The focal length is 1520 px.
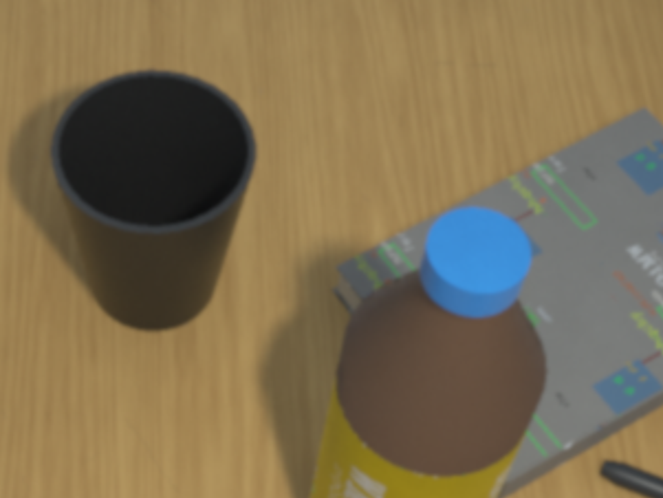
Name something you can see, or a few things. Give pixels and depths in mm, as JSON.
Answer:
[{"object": "book", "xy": [622, 283], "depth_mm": 677}, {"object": "plug", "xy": [653, 488], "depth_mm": 635}, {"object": "cup", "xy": [153, 177], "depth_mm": 666}]

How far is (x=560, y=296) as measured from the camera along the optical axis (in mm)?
671

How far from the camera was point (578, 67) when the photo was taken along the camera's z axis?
0.771 metres

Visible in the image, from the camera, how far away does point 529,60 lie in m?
0.770

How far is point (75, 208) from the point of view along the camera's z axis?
0.585 m

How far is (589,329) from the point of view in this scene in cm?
66.3

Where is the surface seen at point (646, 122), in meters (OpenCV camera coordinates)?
(0.143, -0.058, 0.729)

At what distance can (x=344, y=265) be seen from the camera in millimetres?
668

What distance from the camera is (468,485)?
1.677 feet

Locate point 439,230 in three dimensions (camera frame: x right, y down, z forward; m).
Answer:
(0.031, -0.005, 0.454)

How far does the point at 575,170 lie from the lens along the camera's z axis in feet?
2.328
